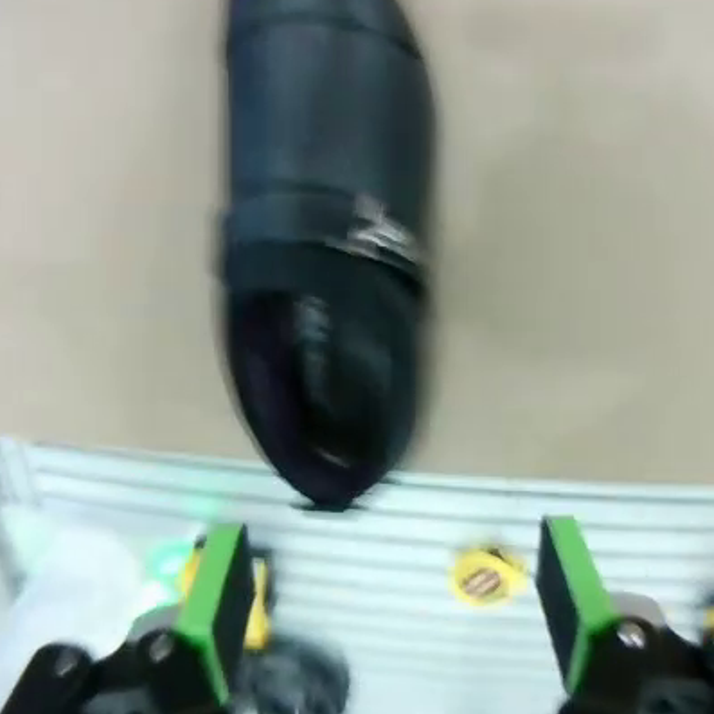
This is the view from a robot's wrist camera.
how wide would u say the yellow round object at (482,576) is Around 6.1cm.
